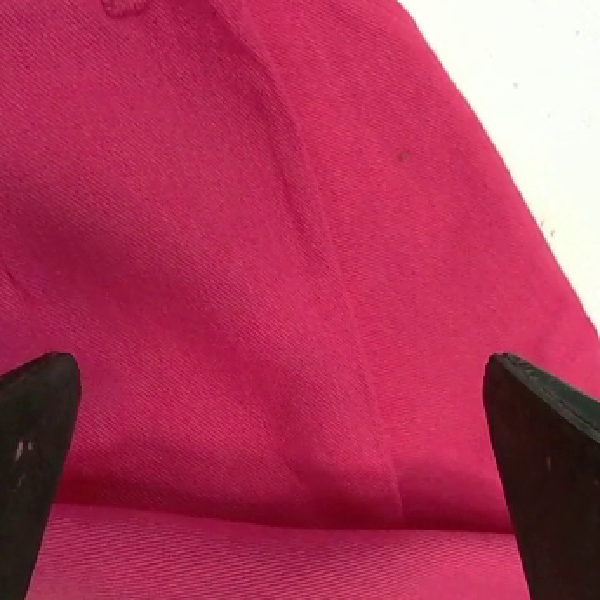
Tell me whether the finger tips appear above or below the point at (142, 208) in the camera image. below
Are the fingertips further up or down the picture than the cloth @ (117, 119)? down
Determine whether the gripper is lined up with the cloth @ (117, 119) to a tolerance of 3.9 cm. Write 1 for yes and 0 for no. 0
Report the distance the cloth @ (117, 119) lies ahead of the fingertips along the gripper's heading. 0.102 m
